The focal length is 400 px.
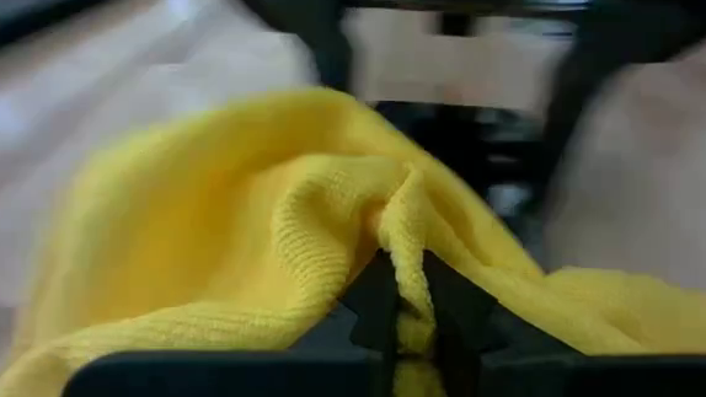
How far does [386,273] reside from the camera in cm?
8.6

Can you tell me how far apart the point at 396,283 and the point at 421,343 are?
0.013 meters

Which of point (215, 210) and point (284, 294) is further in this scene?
point (215, 210)

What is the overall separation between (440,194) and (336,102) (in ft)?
0.135

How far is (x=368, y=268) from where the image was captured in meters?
0.090

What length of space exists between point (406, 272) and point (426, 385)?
0.072 feet

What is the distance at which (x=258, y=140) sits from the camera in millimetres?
116

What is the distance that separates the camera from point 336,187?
99 mm

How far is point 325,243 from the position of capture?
0.091m

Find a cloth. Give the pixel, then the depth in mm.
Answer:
[218,219], 115 mm

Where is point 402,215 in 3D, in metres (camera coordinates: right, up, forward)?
(0.011, -0.004, 0.091)

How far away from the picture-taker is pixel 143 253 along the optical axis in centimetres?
11.2

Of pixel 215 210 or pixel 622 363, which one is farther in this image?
pixel 215 210

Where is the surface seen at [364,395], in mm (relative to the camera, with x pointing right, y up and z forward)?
(1, -18, 35)

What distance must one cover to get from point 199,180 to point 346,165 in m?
0.045

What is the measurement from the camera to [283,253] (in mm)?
91

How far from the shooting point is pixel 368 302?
73 millimetres

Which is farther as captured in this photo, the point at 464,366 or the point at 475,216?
the point at 475,216
